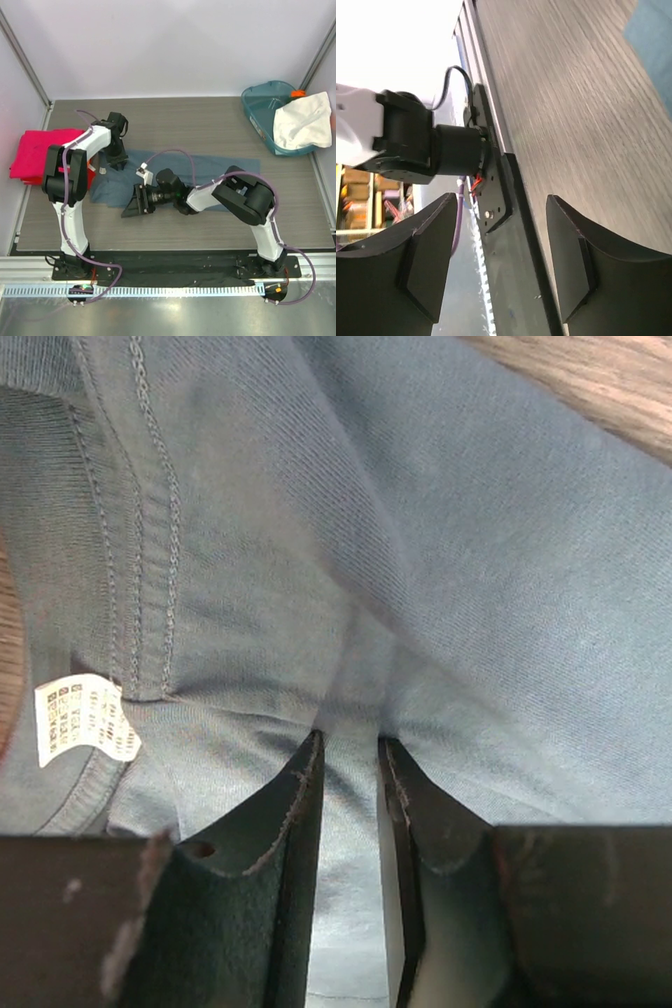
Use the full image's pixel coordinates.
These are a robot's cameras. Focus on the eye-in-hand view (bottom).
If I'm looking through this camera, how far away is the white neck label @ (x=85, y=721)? It's 147 millimetres away.
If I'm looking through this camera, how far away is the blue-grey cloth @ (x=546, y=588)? It's 125 millimetres away.
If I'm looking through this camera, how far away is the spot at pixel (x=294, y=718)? It's 146 millimetres away.
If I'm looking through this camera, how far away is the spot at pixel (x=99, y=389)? It's 104 millimetres away.
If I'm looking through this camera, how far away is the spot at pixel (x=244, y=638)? It's 135 millimetres away.
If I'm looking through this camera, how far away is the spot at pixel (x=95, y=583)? It's 128 millimetres away.
